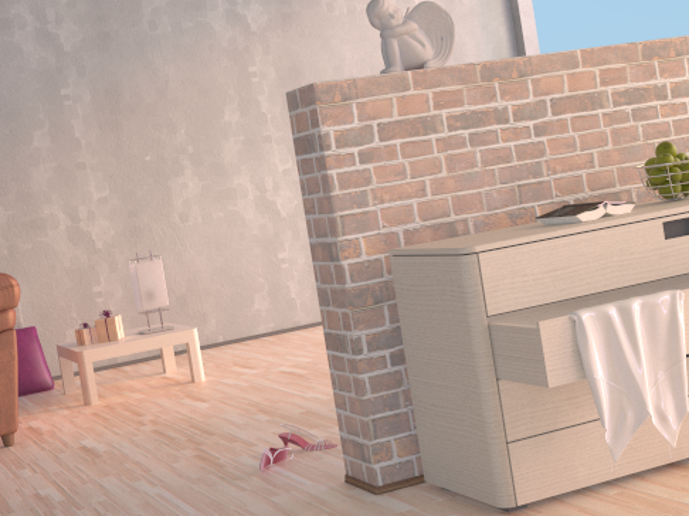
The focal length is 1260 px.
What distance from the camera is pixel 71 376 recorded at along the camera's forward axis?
19.4ft

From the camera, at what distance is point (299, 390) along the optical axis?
500cm

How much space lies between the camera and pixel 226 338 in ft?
22.6

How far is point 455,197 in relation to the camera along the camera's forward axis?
3.31 m

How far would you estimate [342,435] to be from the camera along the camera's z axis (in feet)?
11.1

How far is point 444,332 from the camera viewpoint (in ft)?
9.73

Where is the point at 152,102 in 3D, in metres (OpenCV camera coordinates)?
(-1.03, -0.84, 6.72)

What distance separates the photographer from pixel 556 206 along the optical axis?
3.43 meters

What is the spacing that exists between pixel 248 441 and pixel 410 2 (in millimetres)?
3874

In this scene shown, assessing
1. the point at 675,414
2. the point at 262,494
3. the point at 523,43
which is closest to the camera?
the point at 675,414

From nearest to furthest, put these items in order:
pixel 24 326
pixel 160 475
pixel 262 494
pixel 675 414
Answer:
pixel 675 414 → pixel 262 494 → pixel 160 475 → pixel 24 326

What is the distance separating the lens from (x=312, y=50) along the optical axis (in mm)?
7084

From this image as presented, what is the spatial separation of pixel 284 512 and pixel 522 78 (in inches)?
51.5

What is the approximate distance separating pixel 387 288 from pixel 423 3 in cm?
77

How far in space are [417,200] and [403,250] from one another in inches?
8.8

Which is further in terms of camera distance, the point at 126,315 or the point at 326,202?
the point at 126,315

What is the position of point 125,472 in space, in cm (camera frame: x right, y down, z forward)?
(-69, 67, 396)

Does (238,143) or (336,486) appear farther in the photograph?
(238,143)

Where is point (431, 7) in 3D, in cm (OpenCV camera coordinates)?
(23, -67, 334)

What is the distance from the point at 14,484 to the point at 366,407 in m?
1.44

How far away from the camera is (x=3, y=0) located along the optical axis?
6.41m

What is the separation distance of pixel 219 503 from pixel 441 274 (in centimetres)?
95

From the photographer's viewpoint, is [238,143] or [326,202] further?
[238,143]
